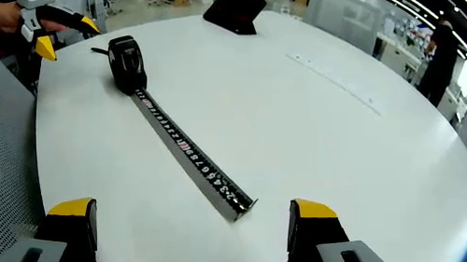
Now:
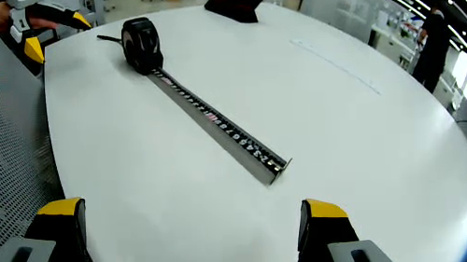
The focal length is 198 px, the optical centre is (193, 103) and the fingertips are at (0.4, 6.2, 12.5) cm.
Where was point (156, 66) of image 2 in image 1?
[140, 86]
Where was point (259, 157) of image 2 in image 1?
[225, 193]
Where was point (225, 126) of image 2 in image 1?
[196, 157]
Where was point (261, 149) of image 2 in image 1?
[229, 185]
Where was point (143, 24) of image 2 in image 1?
[126, 44]
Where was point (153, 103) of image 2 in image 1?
[132, 125]
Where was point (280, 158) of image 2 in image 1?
[246, 196]
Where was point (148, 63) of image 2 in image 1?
[132, 84]
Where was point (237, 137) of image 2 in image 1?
[206, 170]
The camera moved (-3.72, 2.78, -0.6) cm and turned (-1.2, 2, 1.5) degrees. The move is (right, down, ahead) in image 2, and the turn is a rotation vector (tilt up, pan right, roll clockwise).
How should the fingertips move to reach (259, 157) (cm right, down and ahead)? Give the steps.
Same point in image 1: (225, 193)
Lens distortion: small
With the camera's turn undone = (225, 193) rotated by (1.2, -2, -1.5) degrees = (220, 187)
Shift in x = 220 - 259 = -39 px
Pixels from centre = 220 - 193 = 27 px
Depth = (focal length * move right - pixels from centre * move ahead) / shift = (198 * (-3.72) - 27 * (-0.6)) / (-39) = (-736.56 - (-16.2)) / (-39) = -720.36 / (-39) = 18.5 cm
Right of the camera ≈ 6.5 cm
Down from the camera ≈ 5.4 cm
Offset = (right, down, depth) - fingertips = (6.5, 5.4, 18.5) - (0.4, 6.2, 12.5) = (6.1, -0.8, 6.0) cm
Between the fingers? no
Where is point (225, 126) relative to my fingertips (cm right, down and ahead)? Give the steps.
Same point in image 1: (196, 157)
Lens distortion: small
With the camera's turn undone = (196, 157) rotated by (1.2, -2, -1.5) degrees = (190, 153)
Shift in x = 190 - 225 = -35 px
Pixels from centre = 190 - 193 = -3 px
Depth = (focal length * move right - pixels from centre * move ahead) / shift = (198 * (-3.72) - (-3) * (-0.6)) / (-35) = (-736.56 - 1.8) / (-35) = -738.36 / (-35) = 21.1 cm
Right of the camera = (x - centre x) * depth / focal length = (225 - 193) * 21.1 / 198 = 3.4 cm
Down from the camera = (y - centre y) * depth / focal length = (126 - 103) * 21.1 / 198 = 2.5 cm
Offset = (right, down, depth) - fingertips = (3.4, 2.5, 21.1) - (0.4, 6.2, 12.5) = (3.0, -3.7, 8.6) cm
Between the fingers? no
